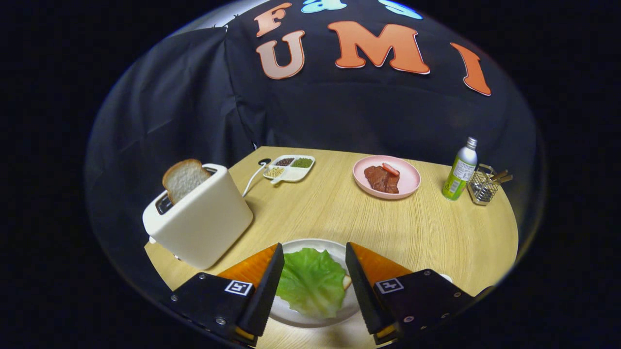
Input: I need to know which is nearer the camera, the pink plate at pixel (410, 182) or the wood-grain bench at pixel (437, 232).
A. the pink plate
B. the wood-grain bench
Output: B
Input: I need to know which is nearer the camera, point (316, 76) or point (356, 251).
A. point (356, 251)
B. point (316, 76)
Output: A
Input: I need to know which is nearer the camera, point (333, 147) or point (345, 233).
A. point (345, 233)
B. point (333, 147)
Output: A
